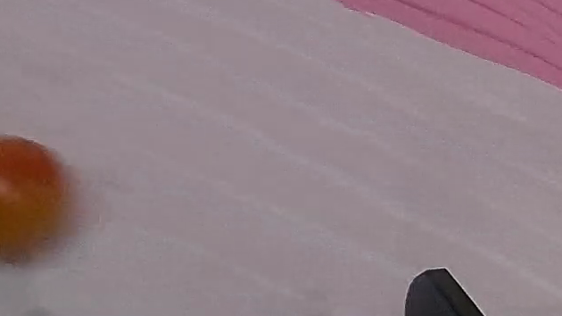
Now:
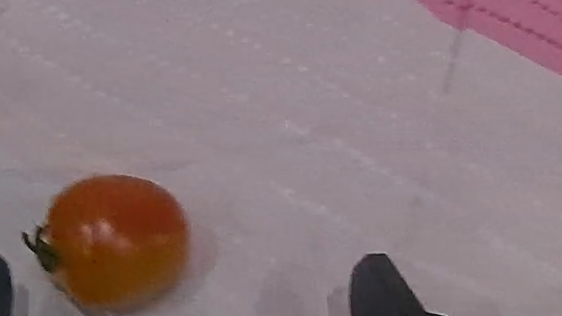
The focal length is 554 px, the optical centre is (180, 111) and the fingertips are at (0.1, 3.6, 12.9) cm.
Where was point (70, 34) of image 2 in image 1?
out of view
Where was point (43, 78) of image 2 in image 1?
out of view
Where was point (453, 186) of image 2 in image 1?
[371, 170]
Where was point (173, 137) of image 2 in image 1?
[79, 116]
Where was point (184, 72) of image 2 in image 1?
[95, 59]
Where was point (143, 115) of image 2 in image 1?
[53, 96]
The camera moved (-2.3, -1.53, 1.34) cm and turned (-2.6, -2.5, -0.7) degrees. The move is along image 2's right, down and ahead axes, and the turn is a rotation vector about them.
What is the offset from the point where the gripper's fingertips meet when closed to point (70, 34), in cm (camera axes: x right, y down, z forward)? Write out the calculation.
In image 1: out of view, so can't triangulate
Depth: about 18.7 cm
Right of the camera = (x - centre x) * depth / focal length = (70 - 180) * 18.7 / 554 = -3.7 cm
Down from the camera = (y - centre y) * depth / focal length = (34 - 111) * 18.7 / 554 = -2.6 cm
Offset = (right, down, depth) - fingertips = (-3.7, -2.6, 18.7) - (0.1, 3.6, 12.9) = (-3.8, -6.2, 5.8) cm
Between the fingers? no
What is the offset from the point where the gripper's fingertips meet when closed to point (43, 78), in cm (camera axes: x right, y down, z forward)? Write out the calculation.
In image 1: out of view, so can't triangulate
Depth: about 17.6 cm
Right of the camera = (x - centre x) * depth / focal length = (43 - 180) * 17.6 / 554 = -4.4 cm
Down from the camera = (y - centre y) * depth / focal length = (78 - 111) * 17.6 / 554 = -1.0 cm
Offset = (right, down, depth) - fingertips = (-4.4, -1.0, 17.6) - (0.1, 3.6, 12.9) = (-4.5, -4.6, 4.7) cm
Between the fingers? no
